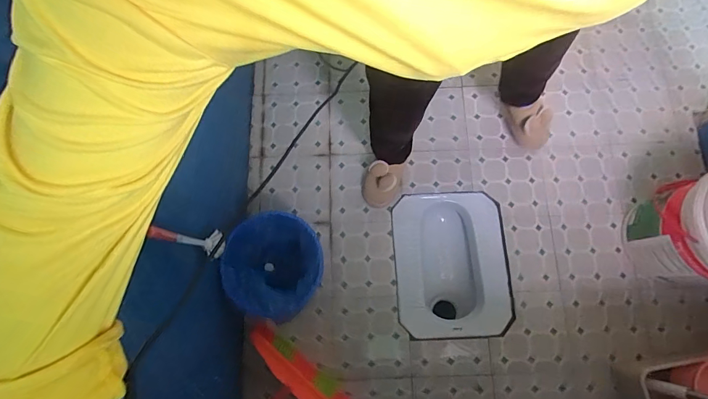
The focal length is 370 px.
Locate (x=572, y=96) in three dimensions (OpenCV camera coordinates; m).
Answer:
(0.752, -0.355, 1.275)

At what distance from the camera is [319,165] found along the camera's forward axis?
49.92 inches

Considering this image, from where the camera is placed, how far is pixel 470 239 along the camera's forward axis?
1218 millimetres

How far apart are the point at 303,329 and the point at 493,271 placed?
0.63 meters

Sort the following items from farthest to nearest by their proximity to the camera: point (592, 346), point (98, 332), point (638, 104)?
point (638, 104)
point (592, 346)
point (98, 332)

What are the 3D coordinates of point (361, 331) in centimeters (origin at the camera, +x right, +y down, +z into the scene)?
(2.2, 40.6, 113.8)

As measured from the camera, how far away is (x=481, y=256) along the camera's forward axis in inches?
47.34

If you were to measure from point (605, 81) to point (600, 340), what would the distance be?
85.3 cm

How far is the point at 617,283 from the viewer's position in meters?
1.13

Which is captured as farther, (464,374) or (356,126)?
(356,126)

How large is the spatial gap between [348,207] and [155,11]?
106.2 cm

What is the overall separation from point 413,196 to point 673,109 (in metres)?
0.90

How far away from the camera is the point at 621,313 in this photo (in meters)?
1.11

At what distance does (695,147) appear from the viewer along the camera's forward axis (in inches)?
46.36

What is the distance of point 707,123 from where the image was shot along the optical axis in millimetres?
1153

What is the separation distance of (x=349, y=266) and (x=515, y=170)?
63.1 cm

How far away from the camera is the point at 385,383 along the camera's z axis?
1.12 meters

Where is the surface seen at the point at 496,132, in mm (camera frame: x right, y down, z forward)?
(480, -226, 1253)

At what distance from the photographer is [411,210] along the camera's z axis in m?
1.22

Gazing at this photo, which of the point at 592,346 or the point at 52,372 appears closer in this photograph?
the point at 52,372

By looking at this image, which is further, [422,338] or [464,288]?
[464,288]

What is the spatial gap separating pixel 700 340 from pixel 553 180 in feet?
1.94

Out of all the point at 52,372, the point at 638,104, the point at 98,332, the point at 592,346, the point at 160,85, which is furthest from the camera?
the point at 638,104
